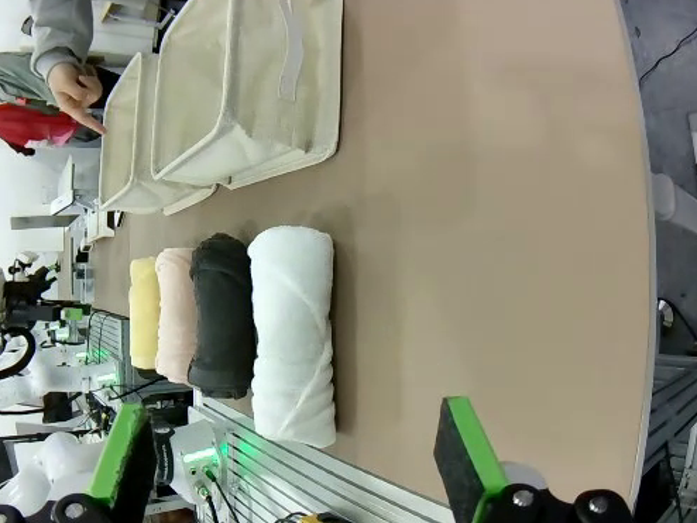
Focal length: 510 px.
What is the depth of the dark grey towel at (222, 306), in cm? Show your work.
Physical size ≈ 20.8 cm
Opposite edges: (220, 396), (224, 234)
Apparent size = √((224 − 220)² + (396 − 234)²) = 162 px
Depth = focal length × physical size / apparent size = 510 × 20.8 / 162 = 65.5 cm
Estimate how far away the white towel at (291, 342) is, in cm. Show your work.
Physical size ≈ 20.5 cm
Opposite edges: (290, 227), (293, 440)
Apparent size = √((293 − 290)² + (440 − 227)²) = 213 px
Depth = focal length × physical size / apparent size = 510 × 20.5 / 213 = 49.1 cm
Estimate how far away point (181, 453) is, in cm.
106.9
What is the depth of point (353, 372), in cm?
49.3
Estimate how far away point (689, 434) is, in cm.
74.8
